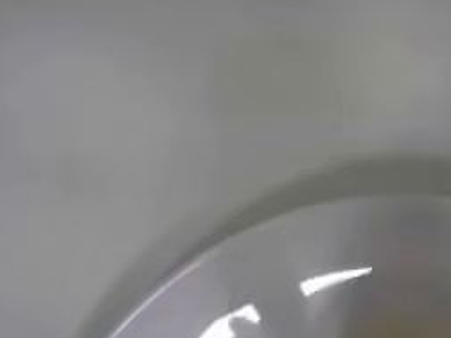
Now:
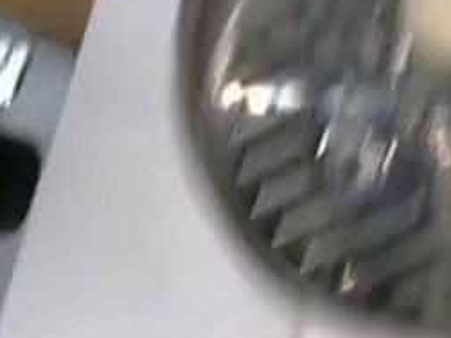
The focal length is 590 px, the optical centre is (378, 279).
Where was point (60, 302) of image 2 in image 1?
out of view
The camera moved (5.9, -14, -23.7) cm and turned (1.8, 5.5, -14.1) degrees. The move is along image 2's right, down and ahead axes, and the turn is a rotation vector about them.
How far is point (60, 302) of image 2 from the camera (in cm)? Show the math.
In image 1: out of view, so can't triangulate
Depth ≈ 48.4 cm
